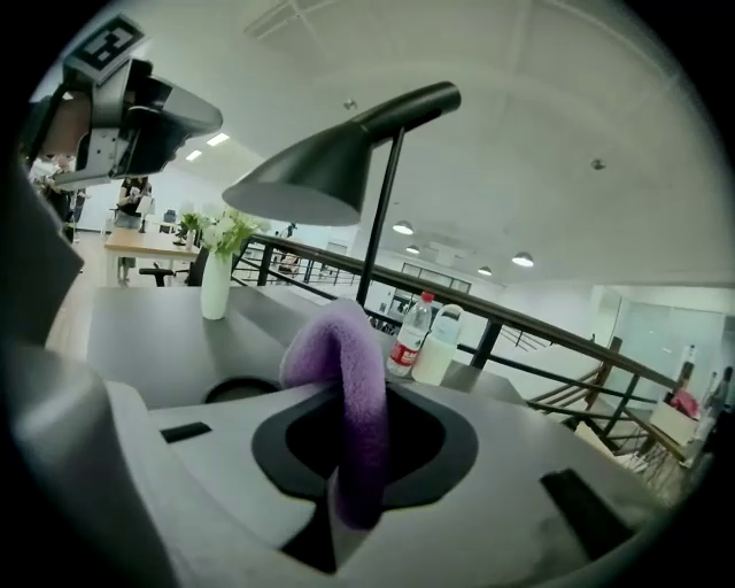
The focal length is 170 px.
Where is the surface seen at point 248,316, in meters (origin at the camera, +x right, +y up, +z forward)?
(-0.374, -0.084, 0.476)

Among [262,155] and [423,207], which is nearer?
[262,155]

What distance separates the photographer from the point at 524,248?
167.25 inches

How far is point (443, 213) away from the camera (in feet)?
14.910

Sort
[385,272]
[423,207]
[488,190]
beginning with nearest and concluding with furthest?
[385,272]
[488,190]
[423,207]

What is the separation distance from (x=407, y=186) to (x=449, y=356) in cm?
467.2

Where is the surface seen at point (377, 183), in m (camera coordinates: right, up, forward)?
(0.233, 2.821, 4.171)

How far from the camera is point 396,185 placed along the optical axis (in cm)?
412.7

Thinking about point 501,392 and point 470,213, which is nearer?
point 501,392

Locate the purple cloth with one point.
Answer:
[345, 378]

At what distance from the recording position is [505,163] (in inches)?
84.82

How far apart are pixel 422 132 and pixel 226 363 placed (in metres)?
3.729

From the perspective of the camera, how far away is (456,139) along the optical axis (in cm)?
219.4

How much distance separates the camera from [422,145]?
102.87 inches

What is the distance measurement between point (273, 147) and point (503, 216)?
5.052m

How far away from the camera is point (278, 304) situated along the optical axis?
659 millimetres

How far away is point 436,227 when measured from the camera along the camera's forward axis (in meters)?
5.548

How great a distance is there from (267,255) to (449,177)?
3874mm
